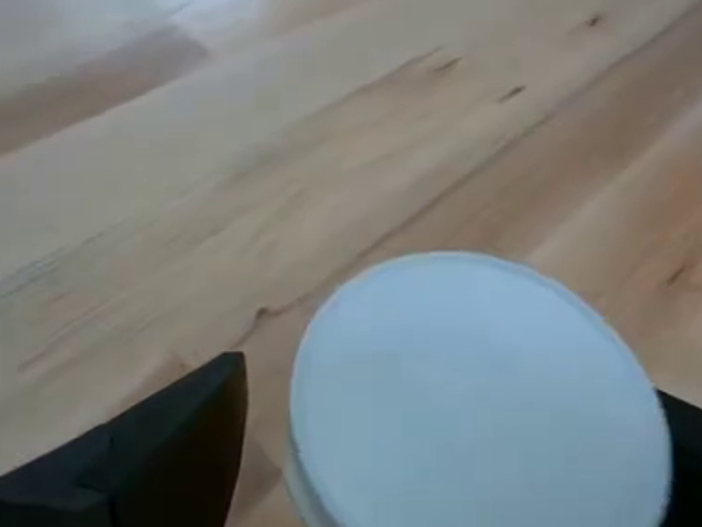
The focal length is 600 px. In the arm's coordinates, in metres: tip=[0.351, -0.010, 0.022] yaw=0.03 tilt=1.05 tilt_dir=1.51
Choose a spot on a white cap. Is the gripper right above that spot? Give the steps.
White cap: pixel (477, 420)
Spot straight below the gripper: (401, 378)
Error right in the picture ≈ 0.001 m
Error up in the picture ≈ -0.024 m
Picture right, in the arm's axes = (cos(yaw), sin(yaw)) = (cos(0.03), sin(0.03)) = (1.000, 0.030)
Picture up, in the arm's axes = (-sin(yaw), cos(yaw)) = (-0.030, 1.000)
Move = error right × picture right + error up × picture up = 0.001 × (1.000, 0.030) + (-0.024) × (-0.030, 1.000) = (0.002, -0.024) m
Goal = tip + move = (0.351, -0.010) + (0.002, -0.024) = (0.353, -0.034) m
Length of the move = √(0.002² + (-0.024)²) = 0.024 m
Lined up (within 0.02 m)? 0.024 ≥ 0.02, so no
